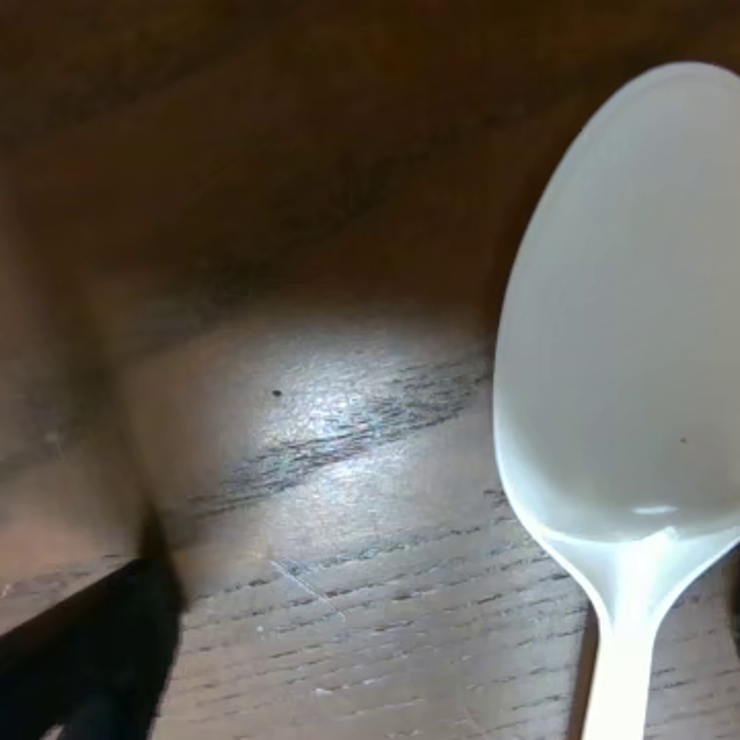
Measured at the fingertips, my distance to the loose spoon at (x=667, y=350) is 4.8 centimeters.
